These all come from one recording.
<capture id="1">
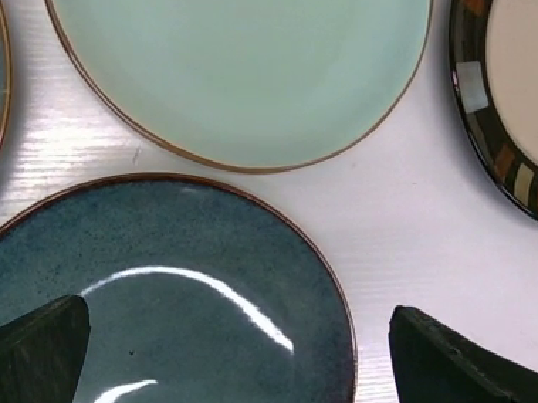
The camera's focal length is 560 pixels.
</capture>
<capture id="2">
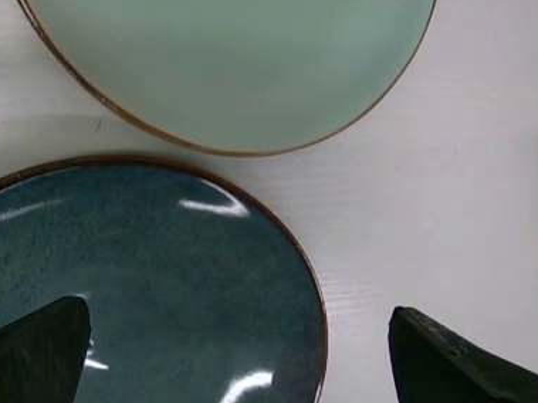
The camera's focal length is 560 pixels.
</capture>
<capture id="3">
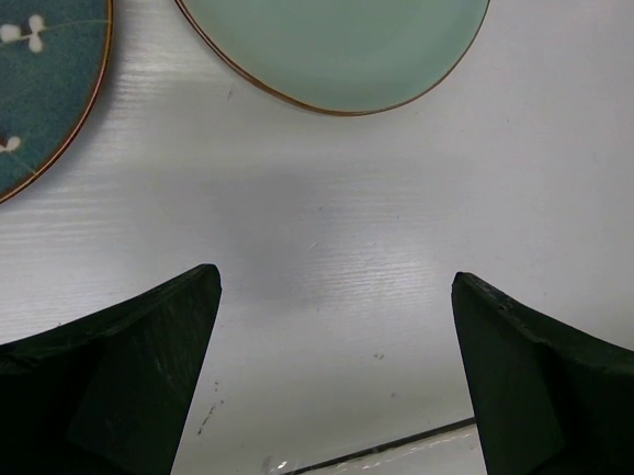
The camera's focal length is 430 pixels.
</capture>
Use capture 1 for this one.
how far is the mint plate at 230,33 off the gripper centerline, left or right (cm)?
Left by 1.0 cm.
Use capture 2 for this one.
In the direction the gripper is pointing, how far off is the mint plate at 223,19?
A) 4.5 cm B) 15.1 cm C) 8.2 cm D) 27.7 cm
B
